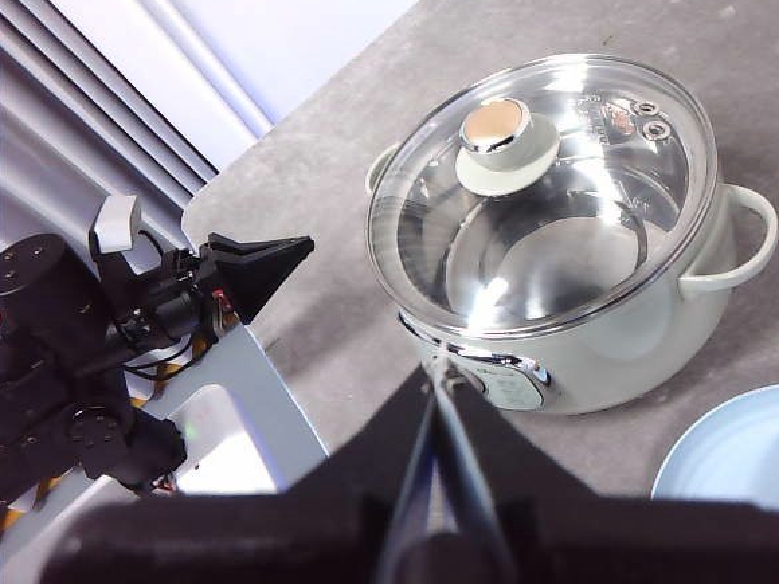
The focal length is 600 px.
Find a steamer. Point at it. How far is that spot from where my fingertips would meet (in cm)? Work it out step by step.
Where the fingertips would meet: at (437, 376), depth ~ 13.4 cm
Steamer: at (588, 343), depth ~ 35.4 cm
Forward = object depth - fingertip depth = 35.4 - 13.4 = 22.0 cm
Right of the fingertips ~ 8.8 cm
Down from the fingertips ~ 2.3 cm
Total distance = sqrt(forward**2 + right**2 + down**2) = sqrt(22.0**2 + 8.8**2 + 2.3**2) = 23.8 cm
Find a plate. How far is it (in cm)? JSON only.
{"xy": [750, 458], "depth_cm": 38.0}
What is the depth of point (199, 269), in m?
0.459
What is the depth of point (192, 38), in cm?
153.4
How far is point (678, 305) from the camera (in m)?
0.359
